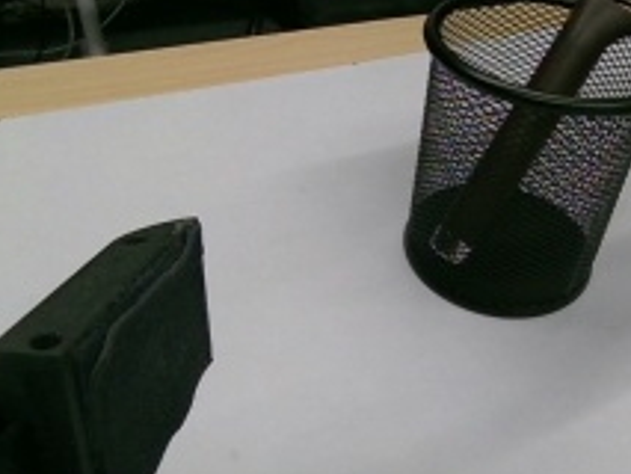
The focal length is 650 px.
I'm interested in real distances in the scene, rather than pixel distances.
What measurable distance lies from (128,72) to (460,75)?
290 millimetres

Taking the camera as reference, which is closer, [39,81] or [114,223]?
[114,223]

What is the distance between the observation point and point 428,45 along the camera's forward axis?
0.695 ft

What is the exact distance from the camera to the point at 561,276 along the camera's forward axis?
0.786ft

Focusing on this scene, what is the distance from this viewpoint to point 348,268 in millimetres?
270

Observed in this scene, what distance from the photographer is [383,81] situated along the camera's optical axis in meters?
0.39

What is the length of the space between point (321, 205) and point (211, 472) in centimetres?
13.7

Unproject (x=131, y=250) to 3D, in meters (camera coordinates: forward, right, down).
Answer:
(0.096, -0.026, 0.002)

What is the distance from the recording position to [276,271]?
269mm

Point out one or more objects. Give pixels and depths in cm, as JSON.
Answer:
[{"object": "cup", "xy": [534, 173], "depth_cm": 20.5}]

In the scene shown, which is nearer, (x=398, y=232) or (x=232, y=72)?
(x=398, y=232)

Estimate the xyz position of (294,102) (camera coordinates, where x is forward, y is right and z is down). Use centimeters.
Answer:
(37.1, -1.0, -7.6)

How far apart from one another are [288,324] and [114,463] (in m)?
0.17

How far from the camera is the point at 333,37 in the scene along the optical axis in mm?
486

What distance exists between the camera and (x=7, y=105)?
40.0 cm

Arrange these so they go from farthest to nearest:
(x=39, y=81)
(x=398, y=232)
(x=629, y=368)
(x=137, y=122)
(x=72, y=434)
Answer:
(x=39, y=81)
(x=137, y=122)
(x=398, y=232)
(x=629, y=368)
(x=72, y=434)

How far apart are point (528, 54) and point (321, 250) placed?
11.9cm

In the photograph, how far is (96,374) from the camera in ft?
0.25
